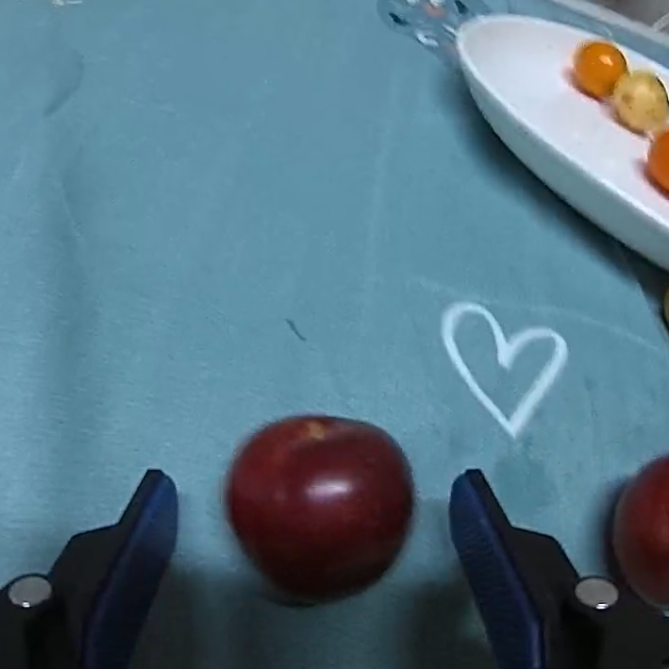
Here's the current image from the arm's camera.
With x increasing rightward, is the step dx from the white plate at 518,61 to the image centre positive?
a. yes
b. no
b. no
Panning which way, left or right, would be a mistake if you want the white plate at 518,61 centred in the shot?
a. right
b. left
b. left
